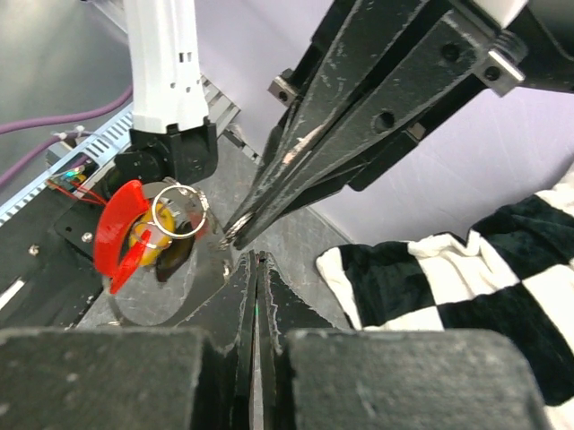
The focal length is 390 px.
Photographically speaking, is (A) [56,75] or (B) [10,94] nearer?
(B) [10,94]

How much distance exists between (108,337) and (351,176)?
0.19 m

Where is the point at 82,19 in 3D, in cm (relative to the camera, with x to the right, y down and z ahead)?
(-30.5, -29.2, 55.5)

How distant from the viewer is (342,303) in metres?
0.65

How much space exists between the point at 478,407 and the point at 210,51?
0.71 metres

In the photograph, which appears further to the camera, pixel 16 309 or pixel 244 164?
pixel 244 164

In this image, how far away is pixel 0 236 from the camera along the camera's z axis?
0.35 metres

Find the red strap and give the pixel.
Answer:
(115, 231)

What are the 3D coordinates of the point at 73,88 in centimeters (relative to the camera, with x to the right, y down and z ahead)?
(-28.1, -16.6, 48.9)

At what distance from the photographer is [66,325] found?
361 mm

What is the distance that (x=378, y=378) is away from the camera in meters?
0.03

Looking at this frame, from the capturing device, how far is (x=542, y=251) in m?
0.56

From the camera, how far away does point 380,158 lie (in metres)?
0.20

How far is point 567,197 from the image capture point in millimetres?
599

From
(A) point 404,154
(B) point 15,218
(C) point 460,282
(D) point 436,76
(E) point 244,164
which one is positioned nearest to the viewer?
(D) point 436,76

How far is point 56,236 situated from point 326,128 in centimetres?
34.7

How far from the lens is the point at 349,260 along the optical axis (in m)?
0.68

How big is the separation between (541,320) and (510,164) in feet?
0.85
